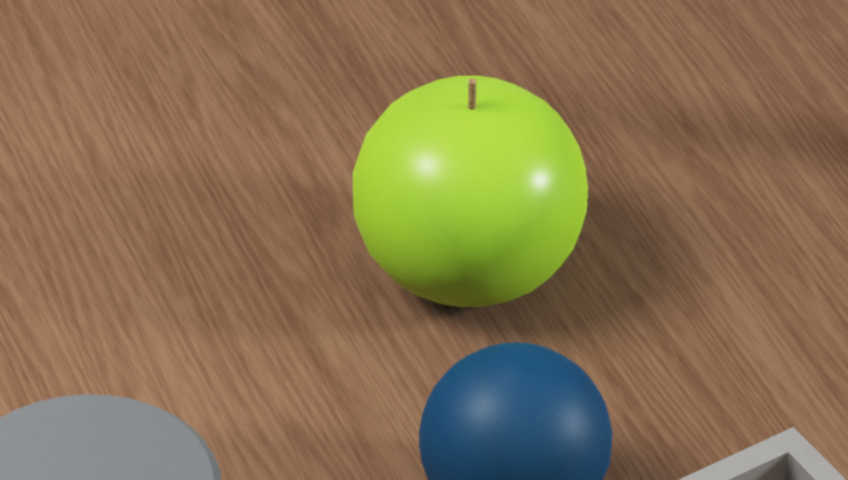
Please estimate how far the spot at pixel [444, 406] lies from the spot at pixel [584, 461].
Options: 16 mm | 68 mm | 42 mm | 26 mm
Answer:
42 mm
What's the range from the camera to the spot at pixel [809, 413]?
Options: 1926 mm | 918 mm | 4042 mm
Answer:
918 mm
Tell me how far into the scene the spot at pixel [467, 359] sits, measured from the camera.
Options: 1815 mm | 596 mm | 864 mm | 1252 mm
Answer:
864 mm
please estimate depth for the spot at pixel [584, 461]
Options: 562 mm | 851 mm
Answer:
851 mm
